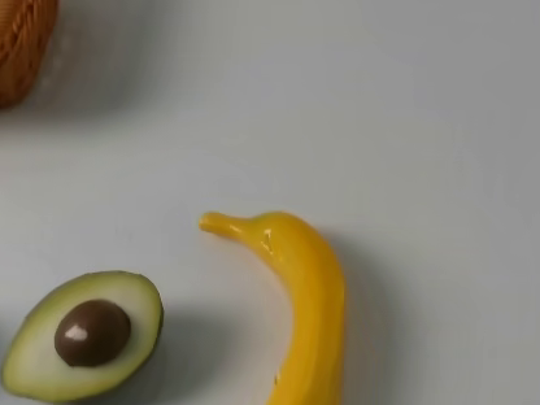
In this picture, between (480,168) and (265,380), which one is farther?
(480,168)

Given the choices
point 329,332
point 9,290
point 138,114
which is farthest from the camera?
point 138,114

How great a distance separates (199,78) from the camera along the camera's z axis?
1.973ft

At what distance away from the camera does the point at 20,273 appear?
494 mm

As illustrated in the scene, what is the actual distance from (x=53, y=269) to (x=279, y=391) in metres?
0.18

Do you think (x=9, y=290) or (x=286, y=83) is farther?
(x=286, y=83)

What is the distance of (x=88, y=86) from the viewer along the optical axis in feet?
1.99

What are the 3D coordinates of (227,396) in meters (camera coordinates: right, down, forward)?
(-0.023, 0.104, 0.428)

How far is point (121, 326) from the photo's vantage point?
411mm

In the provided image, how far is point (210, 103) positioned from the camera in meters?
0.58

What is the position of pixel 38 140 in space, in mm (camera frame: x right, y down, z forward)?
(-167, -45, 570)

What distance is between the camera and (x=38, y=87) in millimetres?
611

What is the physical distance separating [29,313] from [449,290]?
0.24 m

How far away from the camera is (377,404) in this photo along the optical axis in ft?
1.37

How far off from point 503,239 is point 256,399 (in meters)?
0.17

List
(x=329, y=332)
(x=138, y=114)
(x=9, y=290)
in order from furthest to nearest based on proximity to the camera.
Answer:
1. (x=138, y=114)
2. (x=9, y=290)
3. (x=329, y=332)

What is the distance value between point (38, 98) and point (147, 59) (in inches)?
3.51

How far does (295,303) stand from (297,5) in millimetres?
314

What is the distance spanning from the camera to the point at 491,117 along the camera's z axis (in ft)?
1.78

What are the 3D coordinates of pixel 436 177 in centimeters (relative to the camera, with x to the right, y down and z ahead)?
(10.8, -1.6, 51.2)

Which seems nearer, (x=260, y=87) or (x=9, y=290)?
(x=9, y=290)

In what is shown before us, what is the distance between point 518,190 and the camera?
499 mm

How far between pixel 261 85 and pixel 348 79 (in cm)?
6.5
